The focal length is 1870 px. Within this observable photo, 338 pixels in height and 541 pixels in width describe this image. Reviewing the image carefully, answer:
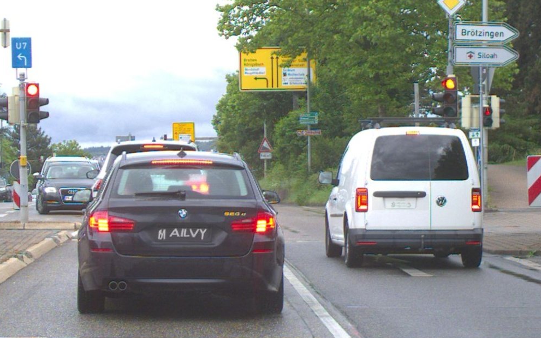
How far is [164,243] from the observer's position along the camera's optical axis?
1547cm

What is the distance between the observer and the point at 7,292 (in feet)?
62.5

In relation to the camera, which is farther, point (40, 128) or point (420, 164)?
point (40, 128)

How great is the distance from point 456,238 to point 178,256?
8219 millimetres

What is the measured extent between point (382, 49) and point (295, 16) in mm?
3601

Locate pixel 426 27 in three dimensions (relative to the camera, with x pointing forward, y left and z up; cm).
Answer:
(7012, -581, 527)

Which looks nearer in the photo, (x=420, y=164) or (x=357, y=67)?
(x=420, y=164)

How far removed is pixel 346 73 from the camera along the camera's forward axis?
234ft

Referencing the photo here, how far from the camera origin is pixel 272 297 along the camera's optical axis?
1671cm

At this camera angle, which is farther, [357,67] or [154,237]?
[357,67]

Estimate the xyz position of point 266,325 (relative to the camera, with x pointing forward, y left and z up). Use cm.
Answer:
(1614, 3, -134)

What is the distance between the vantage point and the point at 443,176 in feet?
76.4

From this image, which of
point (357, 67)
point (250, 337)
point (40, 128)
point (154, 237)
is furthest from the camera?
point (357, 67)

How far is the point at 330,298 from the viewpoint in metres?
18.7

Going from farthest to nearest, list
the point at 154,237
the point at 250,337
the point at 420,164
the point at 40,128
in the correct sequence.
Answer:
1. the point at 40,128
2. the point at 420,164
3. the point at 154,237
4. the point at 250,337

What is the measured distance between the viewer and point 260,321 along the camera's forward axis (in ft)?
53.6

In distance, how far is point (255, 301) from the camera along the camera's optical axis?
16.7 m

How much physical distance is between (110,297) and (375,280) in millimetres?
5768

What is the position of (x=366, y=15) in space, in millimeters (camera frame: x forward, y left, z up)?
(70191, -3593, 5719)

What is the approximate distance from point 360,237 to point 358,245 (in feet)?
0.79

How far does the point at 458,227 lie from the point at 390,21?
4576cm

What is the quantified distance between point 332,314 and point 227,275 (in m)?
1.52

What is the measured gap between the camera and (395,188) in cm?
2335
